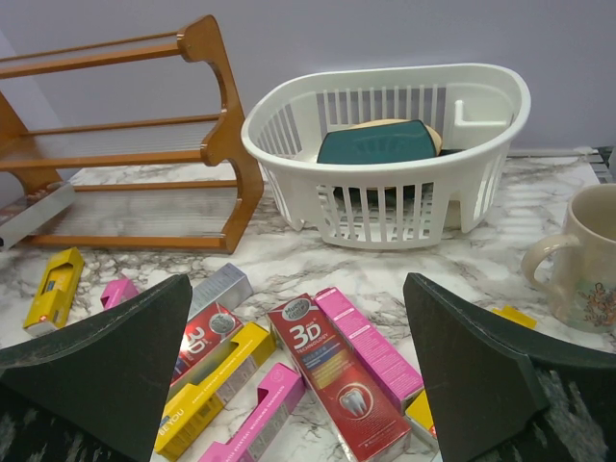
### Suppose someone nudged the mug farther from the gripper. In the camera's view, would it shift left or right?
right

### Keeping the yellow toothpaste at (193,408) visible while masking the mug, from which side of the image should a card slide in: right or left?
right

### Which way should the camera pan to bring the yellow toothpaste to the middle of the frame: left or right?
left

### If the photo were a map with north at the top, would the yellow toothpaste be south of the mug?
yes

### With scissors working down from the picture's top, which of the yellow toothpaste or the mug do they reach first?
the mug

